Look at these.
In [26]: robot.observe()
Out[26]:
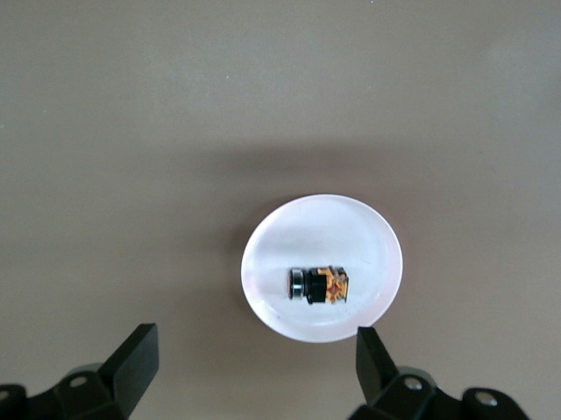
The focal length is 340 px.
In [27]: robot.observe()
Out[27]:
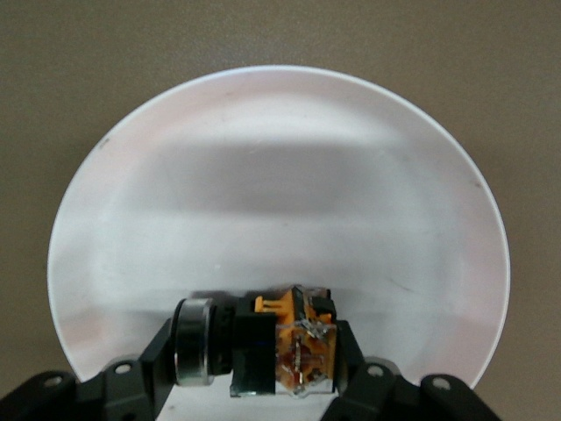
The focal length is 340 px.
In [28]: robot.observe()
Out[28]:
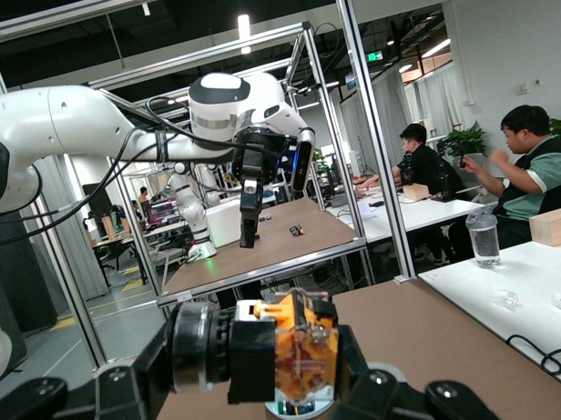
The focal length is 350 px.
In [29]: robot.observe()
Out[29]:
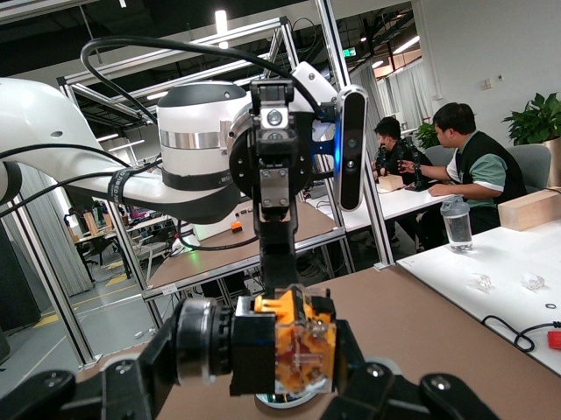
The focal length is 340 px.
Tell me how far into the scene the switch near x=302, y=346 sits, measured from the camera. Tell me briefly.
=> Around 5.3 in.
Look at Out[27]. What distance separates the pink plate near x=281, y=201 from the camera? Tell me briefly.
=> That's 5.8 in.
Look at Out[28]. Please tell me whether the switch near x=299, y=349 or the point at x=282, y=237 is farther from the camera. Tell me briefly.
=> The point at x=282, y=237 lies farther out.
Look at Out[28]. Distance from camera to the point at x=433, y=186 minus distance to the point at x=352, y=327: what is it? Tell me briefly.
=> The point at x=433, y=186 is 56.3 in farther back.
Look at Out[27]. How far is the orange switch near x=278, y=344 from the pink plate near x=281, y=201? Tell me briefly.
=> That's roughly 2.3 in.
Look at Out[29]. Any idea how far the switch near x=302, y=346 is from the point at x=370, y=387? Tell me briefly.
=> approx 1.4 in
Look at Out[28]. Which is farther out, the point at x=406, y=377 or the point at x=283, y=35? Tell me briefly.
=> The point at x=283, y=35 sits farther back.
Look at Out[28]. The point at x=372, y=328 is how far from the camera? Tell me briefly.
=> Somewhere near 40.2 in.
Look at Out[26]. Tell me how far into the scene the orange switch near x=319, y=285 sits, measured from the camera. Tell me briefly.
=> It's 15.0 in away.
